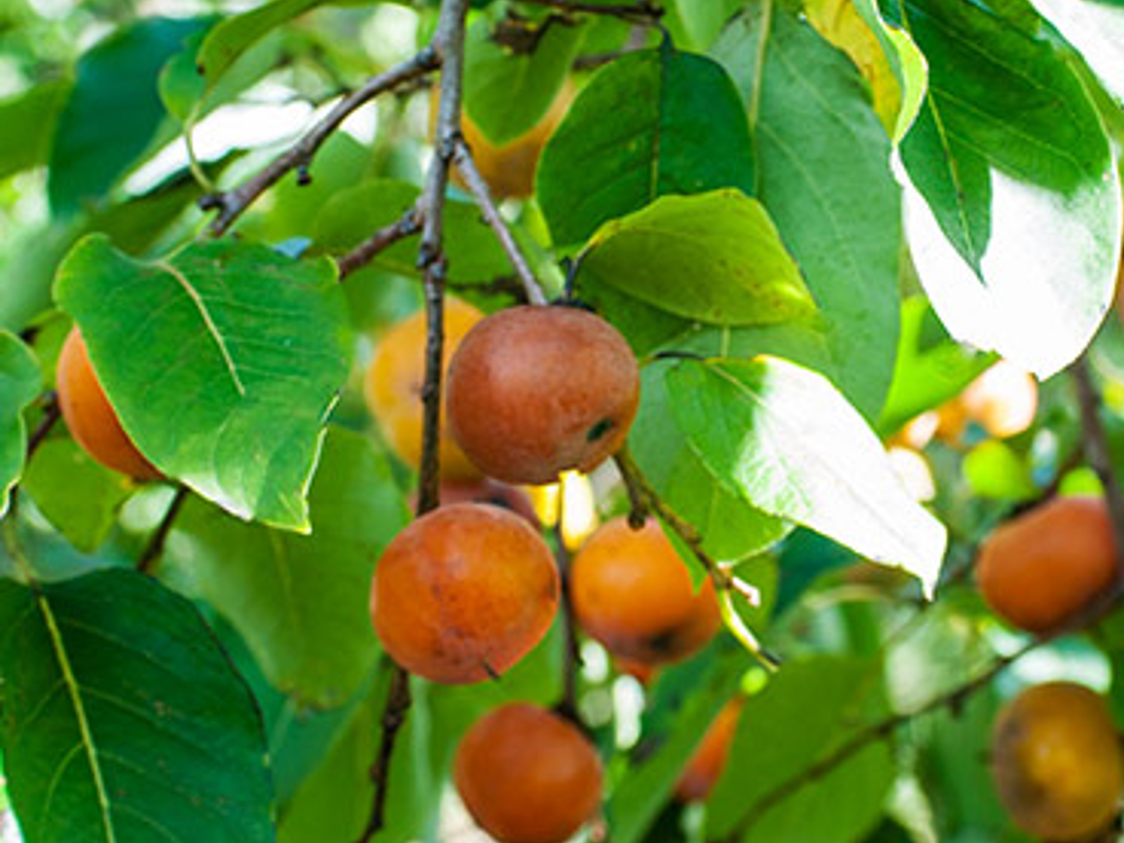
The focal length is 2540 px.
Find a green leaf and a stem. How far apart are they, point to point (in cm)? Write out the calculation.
Green leaf: at (1000, 172), depth ≈ 43.5 cm
Stem: at (313, 142), depth ≈ 45.3 cm
Gap across the image ≈ 12.1 cm
Depth gap = 45.3 - 43.5 = 1.8 cm
Distance = √(gap across the image² + depth gap²) = √(12.1² + 1.8²) = 12.2 cm
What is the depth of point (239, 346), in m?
0.414
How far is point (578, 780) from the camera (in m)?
0.535
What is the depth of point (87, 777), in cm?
43.7
